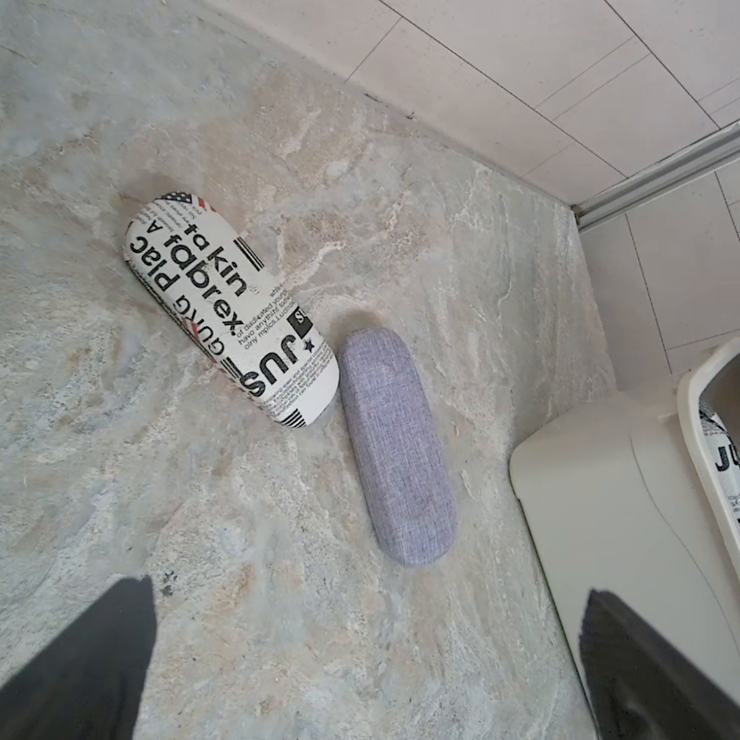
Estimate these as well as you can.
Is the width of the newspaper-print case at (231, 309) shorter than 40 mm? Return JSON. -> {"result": false}
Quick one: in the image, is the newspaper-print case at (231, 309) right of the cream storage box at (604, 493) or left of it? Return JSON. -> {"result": "left"}
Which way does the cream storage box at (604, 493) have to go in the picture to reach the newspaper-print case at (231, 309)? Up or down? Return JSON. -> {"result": "up"}
